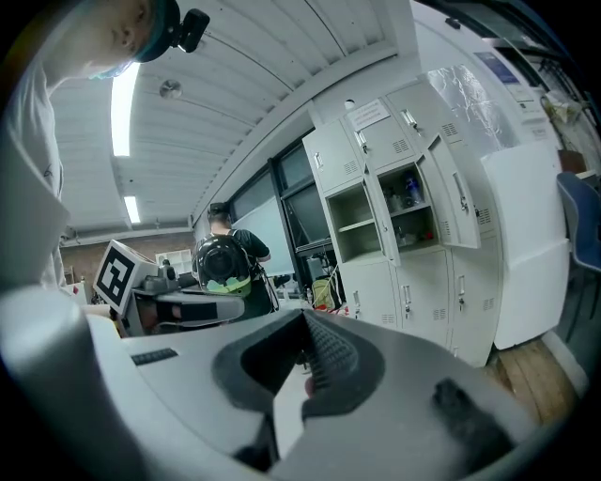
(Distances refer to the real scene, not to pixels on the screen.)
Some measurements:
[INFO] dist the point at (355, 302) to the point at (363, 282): 0.15 meters
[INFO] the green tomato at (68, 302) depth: not in view
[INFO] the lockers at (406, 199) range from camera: 0.76 meters
